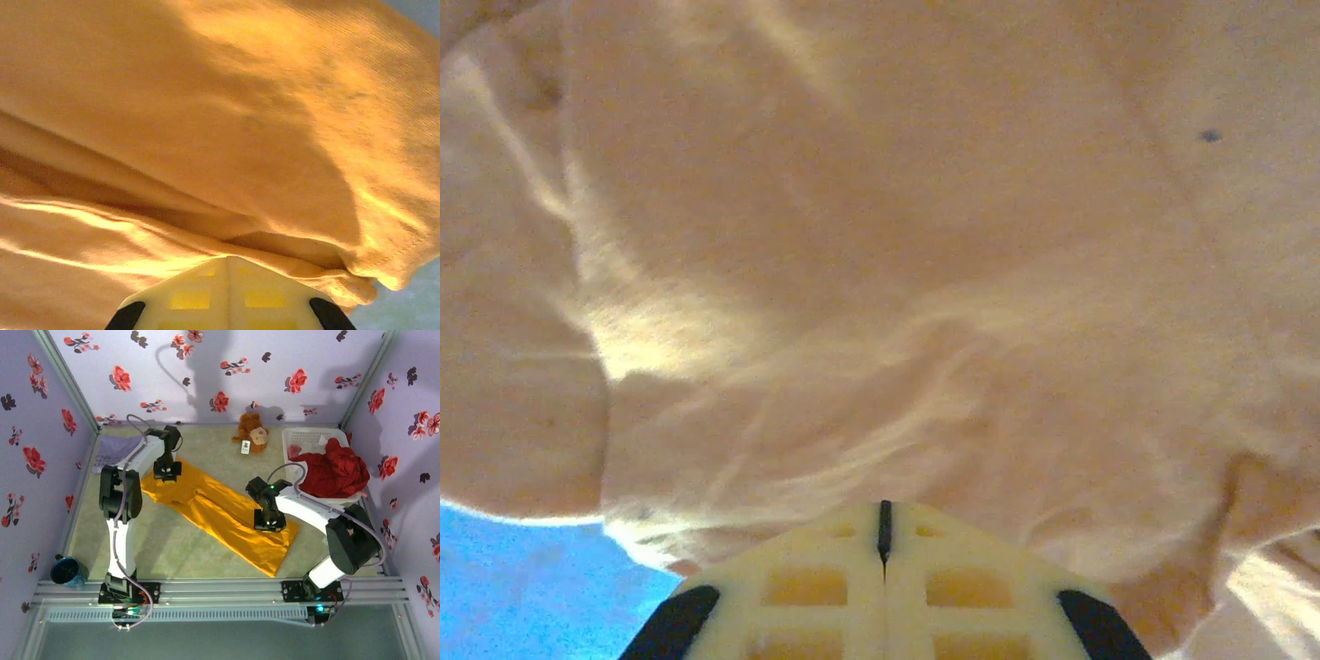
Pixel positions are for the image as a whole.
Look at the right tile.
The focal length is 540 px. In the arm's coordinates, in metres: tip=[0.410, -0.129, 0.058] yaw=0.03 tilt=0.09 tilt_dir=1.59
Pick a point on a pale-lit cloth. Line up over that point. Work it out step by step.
Pale-lit cloth: pixel (894, 276)
Going straight down, the gripper lands at: (887, 379)
Gap right in the image ≈ 0.002 m
Gap up in the image ≈ 0.027 m
Image right, in the arm's axes = (cos(yaw), sin(yaw)) = (cos(0.03), sin(0.03)) = (1.000, 0.030)
Image up, in the arm's axes = (-sin(yaw), cos(yaw)) = (-0.030, 1.000)
Move = gap right × image right + gap up × image up = 0.002 × (1.000, 0.030) + 0.027 × (-0.030, 1.000) = (0.001, 0.027) m
Goal = tip + move = (0.410, -0.129) + (0.001, 0.027) = (0.411, -0.102) m
Distance to move = √(0.001² + 0.027²) = 0.027 m
Lined up to begin with (within 0.02 m)? 0.027 ≥ 0.02, so no
